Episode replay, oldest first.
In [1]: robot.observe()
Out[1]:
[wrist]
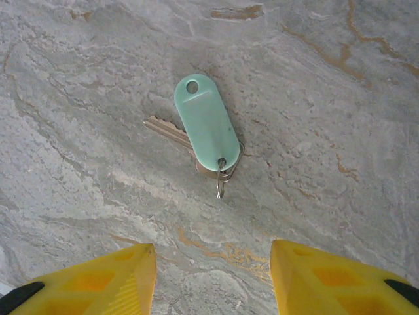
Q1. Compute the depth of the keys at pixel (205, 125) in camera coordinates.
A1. Somewhere near 123 mm.

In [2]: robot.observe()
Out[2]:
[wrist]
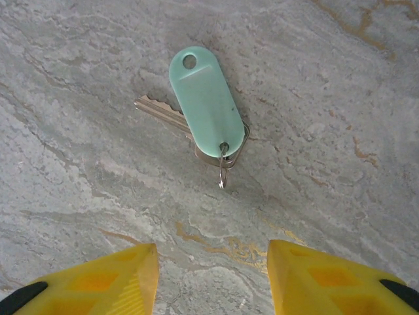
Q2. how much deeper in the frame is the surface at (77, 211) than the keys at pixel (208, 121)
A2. Roughly 22 mm farther from the camera.

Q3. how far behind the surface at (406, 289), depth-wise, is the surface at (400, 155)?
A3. Roughly 45 mm.

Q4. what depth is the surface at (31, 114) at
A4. I'd estimate 125 mm.

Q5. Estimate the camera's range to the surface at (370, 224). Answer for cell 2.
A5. It's roughly 111 mm from the lens.

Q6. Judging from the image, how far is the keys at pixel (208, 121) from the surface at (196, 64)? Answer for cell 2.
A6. ~25 mm

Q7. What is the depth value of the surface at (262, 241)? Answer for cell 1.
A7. The camera is 131 mm from the surface at (262, 241).

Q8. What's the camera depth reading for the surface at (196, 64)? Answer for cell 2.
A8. That's 108 mm.

